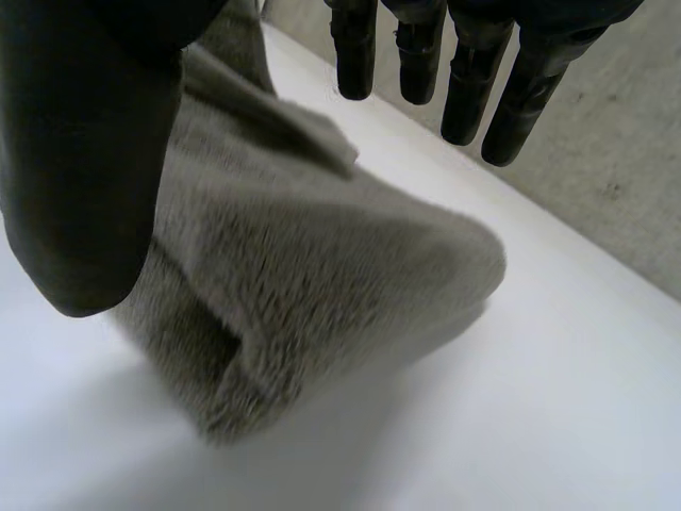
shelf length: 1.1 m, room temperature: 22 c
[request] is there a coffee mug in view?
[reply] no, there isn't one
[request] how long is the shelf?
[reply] 1.1 m
[request] How far is the spot at x=99, y=430 from the table located at x=532, y=405, in cm?
[reply] 25 centimetres
[request] The table located at x=532, y=405 closer than 15 centimetres to the lens? Return a boolean.
[reply] false
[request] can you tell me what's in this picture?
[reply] a black robot hand is reaching over a crumpled gray fuzzy cloth on a smooth white surface, with a gray concrete-looking area behind it.
[request] Tell me whether the spot at x=56, y=464 is closer to the camera than the spot at x=367, y=147. Return a boolean.
[reply] true
[request] What's the distance to the spot at x=316, y=87 from the camera position, in cm?
[reply] 61 centimetres
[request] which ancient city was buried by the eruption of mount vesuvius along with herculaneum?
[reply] pompeii was buried by the eruption in 79 ad.
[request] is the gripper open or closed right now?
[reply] it's open, with the thumb held well apart from the fingers.
